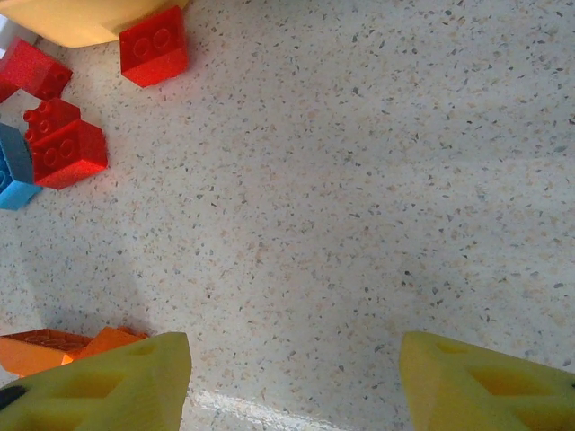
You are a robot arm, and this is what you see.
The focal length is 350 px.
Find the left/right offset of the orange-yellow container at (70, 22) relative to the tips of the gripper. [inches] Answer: Approximately 5.8 inches to the left.
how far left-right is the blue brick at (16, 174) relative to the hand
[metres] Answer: 0.201 metres to the left to line up with the blue brick at (16, 174).
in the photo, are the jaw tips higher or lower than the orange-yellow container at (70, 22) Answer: In the photo, the jaw tips appear lower than the orange-yellow container at (70, 22).
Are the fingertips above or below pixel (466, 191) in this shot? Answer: The fingertips appear below pixel (466, 191) in the shot.
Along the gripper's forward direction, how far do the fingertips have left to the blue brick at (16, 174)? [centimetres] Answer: About 17.3 centimetres along the axis.
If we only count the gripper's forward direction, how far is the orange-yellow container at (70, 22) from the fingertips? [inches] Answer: About 7.7 inches.
